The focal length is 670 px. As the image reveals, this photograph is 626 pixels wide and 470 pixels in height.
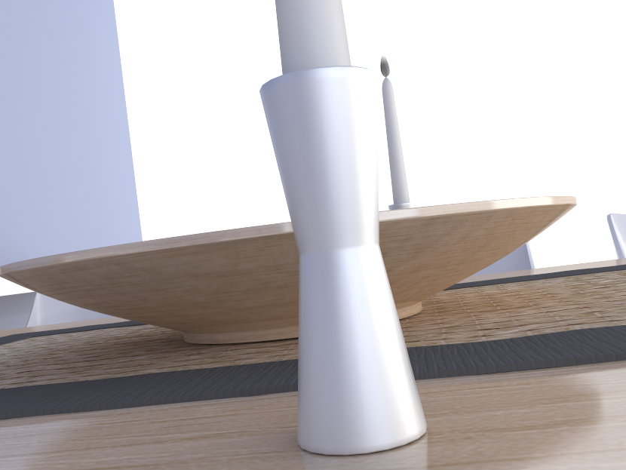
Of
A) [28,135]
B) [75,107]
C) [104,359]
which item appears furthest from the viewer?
[75,107]

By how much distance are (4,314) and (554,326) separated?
216 centimetres

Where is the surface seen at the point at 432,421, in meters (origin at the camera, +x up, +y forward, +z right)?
(-0.07, 0.24, 0.04)

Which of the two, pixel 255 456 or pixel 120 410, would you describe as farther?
pixel 120 410

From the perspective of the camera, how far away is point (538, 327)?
1.37ft

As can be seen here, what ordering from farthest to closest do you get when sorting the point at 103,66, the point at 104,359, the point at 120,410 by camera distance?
the point at 103,66 → the point at 104,359 → the point at 120,410

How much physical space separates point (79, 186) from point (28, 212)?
406mm

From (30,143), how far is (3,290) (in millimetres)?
1164

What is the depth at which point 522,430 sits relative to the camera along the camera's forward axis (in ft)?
0.70

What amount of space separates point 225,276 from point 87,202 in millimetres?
2616

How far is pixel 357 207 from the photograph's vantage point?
8.6 inches

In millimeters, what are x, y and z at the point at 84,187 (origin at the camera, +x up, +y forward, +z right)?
(200, 2848, -967)

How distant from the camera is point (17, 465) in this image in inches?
9.9

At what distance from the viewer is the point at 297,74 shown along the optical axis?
0.71ft

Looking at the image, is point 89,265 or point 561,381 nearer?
point 561,381

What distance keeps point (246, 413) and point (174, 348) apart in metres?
0.28

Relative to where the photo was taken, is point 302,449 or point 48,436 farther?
point 48,436

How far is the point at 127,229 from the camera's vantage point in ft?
10.5

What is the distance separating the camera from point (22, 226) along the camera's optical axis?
7.80 ft

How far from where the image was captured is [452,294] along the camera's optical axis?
2.43 ft

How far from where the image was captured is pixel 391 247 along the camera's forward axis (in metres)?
0.41

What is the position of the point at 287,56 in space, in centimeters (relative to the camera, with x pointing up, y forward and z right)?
(6, 23, -1)

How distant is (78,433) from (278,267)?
6.0 inches
